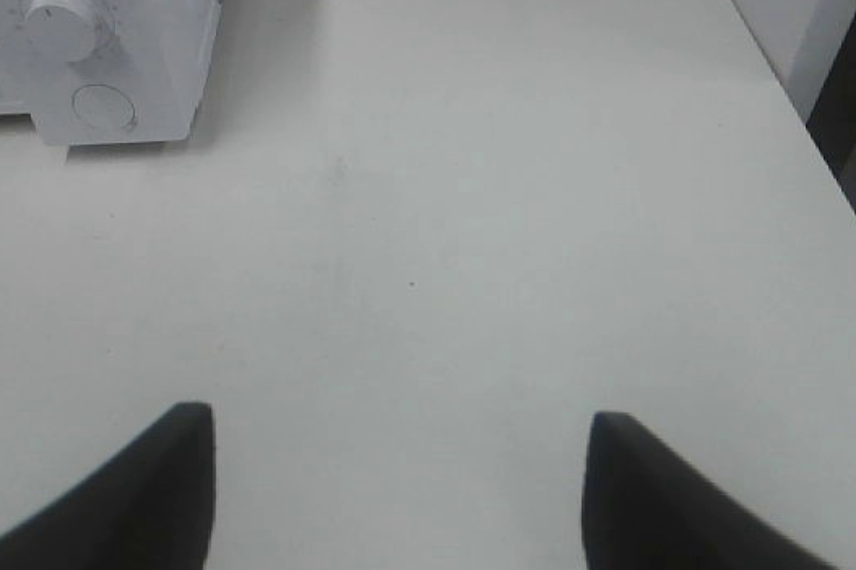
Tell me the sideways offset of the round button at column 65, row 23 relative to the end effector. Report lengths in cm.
Left: 17.2 cm.
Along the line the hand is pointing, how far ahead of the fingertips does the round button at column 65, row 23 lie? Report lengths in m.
About 0.348 m.
